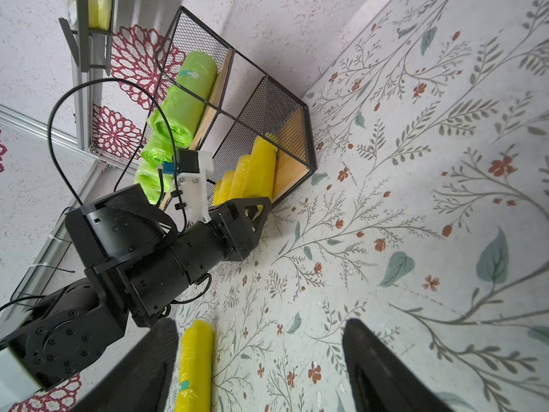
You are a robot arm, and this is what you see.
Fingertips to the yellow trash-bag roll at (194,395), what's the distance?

33.5 centimetres

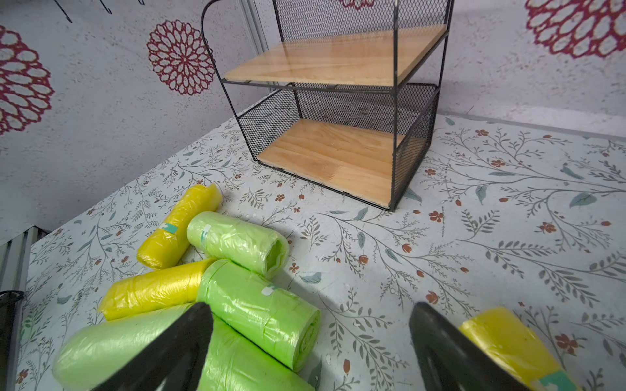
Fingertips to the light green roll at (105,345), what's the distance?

26.1 centimetres

